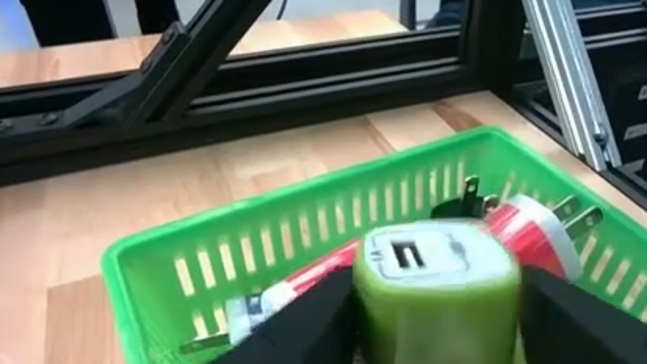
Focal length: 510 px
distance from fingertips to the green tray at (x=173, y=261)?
approx. 8.7 centimeters
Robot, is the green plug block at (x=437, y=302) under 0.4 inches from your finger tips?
no
